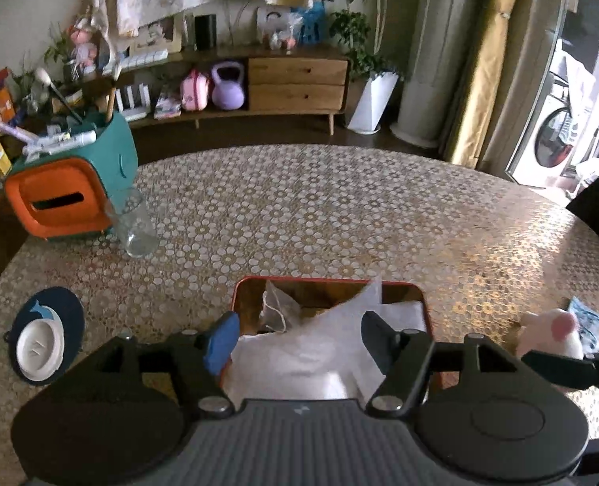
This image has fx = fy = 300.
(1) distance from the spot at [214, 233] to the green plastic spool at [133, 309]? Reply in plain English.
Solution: This photo doesn't show any green plastic spool.
